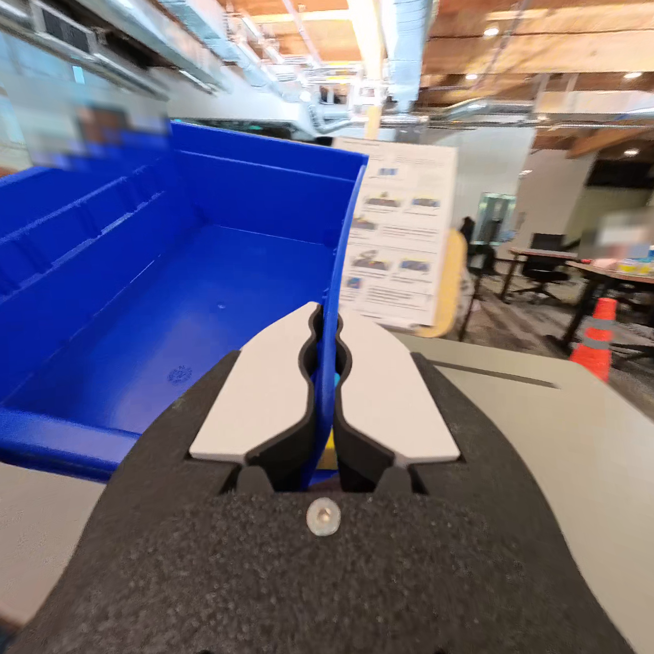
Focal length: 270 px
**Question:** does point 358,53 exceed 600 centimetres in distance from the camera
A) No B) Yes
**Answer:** A

